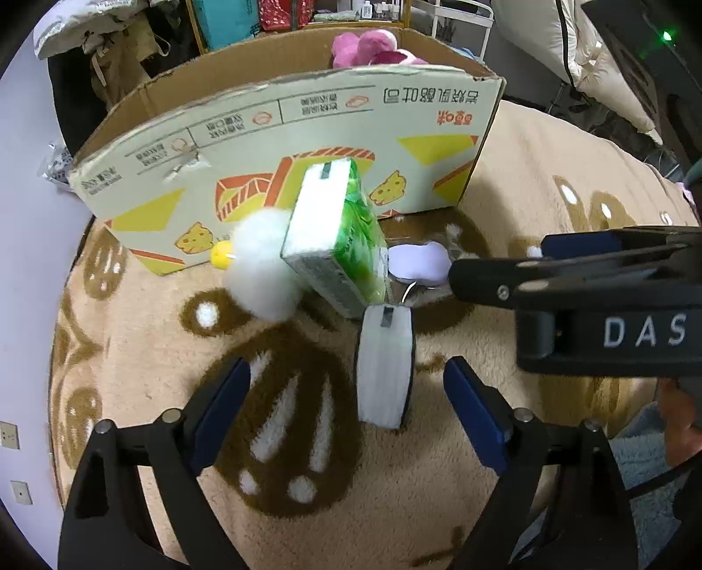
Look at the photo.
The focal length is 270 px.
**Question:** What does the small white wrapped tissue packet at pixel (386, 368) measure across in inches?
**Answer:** 0.8

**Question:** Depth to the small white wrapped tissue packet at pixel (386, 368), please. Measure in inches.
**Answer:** 3.7

